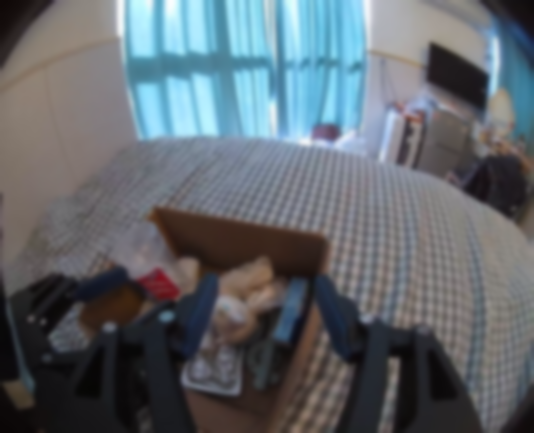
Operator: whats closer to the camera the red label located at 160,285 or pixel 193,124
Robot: the red label located at 160,285
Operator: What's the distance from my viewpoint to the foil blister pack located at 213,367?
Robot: 0.184 meters
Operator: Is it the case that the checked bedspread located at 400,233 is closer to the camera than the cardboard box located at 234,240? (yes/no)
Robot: no
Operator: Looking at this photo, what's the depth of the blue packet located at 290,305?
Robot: 0.195 meters
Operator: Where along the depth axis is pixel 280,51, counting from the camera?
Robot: 1.499 meters
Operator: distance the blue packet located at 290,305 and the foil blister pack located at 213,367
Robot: 0.114 meters
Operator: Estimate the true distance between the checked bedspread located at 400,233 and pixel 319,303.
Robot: 0.265 meters
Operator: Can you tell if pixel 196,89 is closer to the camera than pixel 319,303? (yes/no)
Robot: no
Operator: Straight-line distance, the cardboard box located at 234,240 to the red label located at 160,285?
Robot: 0.096 meters
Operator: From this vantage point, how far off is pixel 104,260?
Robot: 0.290 meters
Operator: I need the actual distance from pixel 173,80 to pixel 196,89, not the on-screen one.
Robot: 0.163 meters
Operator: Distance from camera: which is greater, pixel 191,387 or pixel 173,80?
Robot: pixel 173,80
